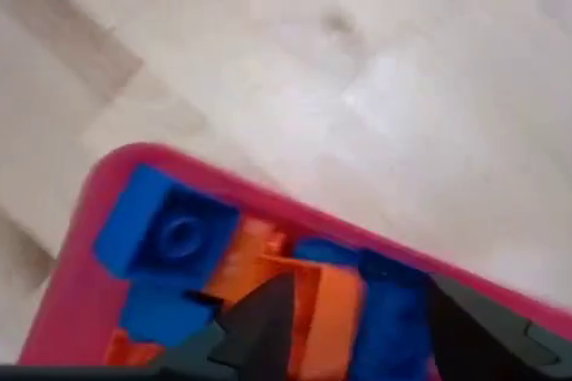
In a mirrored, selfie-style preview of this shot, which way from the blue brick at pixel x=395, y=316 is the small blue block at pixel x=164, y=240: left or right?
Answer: right
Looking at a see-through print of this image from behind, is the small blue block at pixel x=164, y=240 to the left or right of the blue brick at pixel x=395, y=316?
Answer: right
